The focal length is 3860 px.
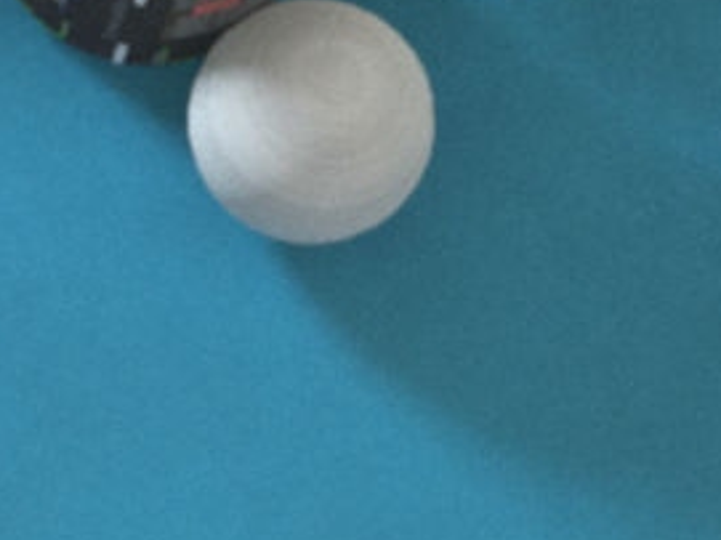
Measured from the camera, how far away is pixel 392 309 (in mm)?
1074

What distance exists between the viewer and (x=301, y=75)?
1020 mm

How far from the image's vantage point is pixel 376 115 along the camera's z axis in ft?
3.36

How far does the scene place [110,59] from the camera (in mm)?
1074

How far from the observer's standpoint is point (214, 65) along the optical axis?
1.04 metres

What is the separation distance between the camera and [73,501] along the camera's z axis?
103.8 centimetres

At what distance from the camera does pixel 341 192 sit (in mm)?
1026
